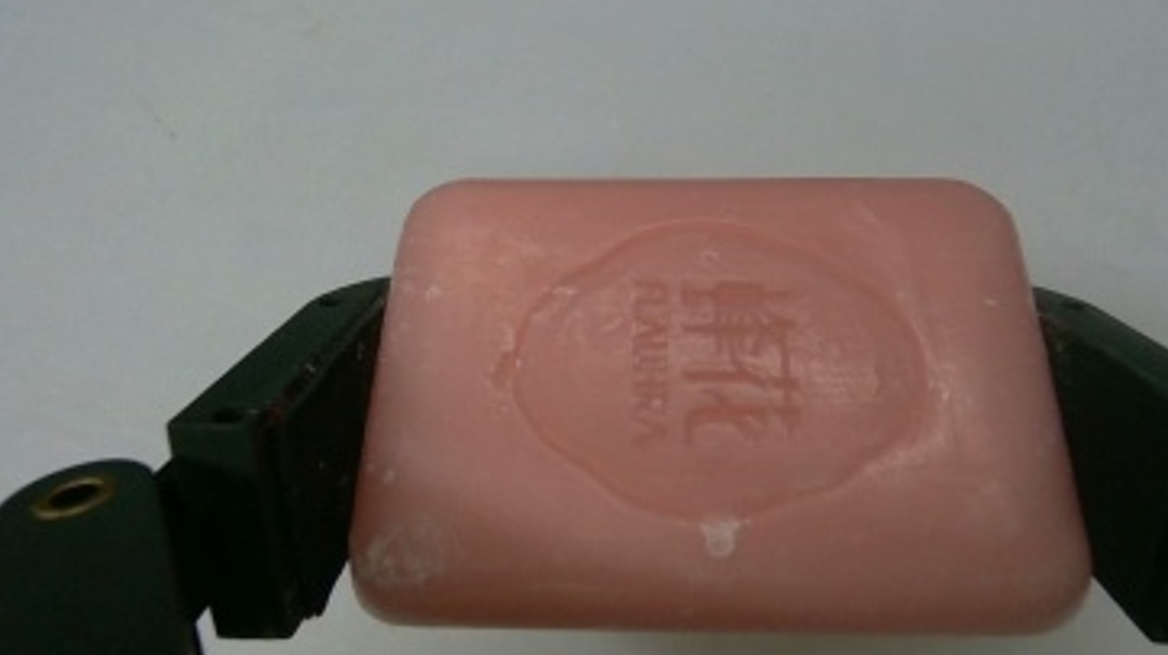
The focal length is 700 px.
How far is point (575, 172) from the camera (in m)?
0.23
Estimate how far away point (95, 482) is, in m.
0.06
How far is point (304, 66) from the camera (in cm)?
28.0
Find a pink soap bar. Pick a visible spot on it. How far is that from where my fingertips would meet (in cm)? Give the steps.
Where the fingertips would meet: pixel (686, 330), depth: about 11.2 cm
Pink soap bar: pixel (714, 427), depth: about 7.2 cm
Forward = object depth - fingertip depth = 7.2 - 11.2 = -4.0 cm
Right of the fingertips: about 0.0 cm
Down from the fingertips: about 0.8 cm
Straight-line distance = sqrt(forward^2 + right^2 + down^2) = sqrt((-4.0)^2 + 0.0^2 + 0.8^2) = 4.1 cm
